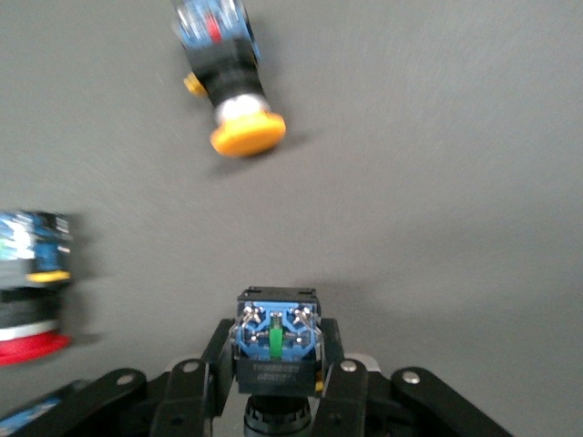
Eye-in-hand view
> How far is point (20, 38) from where the picture was taken?
202 millimetres
> How far is the yellow-capped button at (232, 100) from where the picture was taken?
173 millimetres
> How far is point (351, 303) from where the picture was taken?
197 millimetres
> How far is point (34, 78) from where the picture was taken?
202 millimetres
